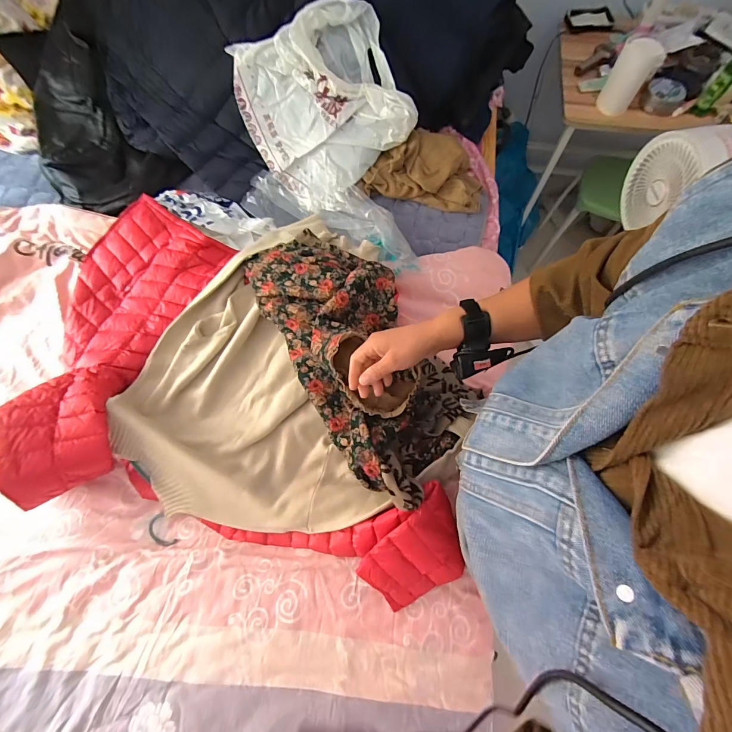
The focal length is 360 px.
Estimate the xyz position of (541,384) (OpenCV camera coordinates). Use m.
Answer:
(0.158, 0.017, 0.324)

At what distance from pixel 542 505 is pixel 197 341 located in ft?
2.187

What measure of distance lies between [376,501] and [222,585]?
292 mm

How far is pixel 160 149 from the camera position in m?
0.873

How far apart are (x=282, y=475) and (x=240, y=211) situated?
2.057 ft

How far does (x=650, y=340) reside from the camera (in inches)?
7.88

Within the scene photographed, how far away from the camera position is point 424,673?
55.5 centimetres

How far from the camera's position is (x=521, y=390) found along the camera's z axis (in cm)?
33.1

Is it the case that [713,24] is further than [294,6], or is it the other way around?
[713,24]

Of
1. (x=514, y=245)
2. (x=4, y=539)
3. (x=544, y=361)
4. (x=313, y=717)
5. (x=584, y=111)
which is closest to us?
(x=544, y=361)

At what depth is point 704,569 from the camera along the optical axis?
14.7 cm

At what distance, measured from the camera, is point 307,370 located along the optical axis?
2.134 ft

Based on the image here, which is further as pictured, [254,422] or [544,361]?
[254,422]

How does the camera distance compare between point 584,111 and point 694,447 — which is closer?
point 694,447

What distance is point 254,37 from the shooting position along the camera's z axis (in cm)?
78.7

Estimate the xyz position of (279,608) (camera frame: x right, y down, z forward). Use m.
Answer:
(-0.142, 0.396, 0.590)

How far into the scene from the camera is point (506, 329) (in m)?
0.481

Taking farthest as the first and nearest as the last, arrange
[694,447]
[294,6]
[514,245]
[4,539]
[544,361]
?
[514,245] → [294,6] → [4,539] → [544,361] → [694,447]

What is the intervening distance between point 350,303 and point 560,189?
62.02 inches

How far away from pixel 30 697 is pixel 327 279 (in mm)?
784

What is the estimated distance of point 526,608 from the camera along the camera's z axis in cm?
26.0

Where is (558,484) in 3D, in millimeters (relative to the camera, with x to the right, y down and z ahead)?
(127, 79, 239)

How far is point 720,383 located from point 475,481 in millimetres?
195
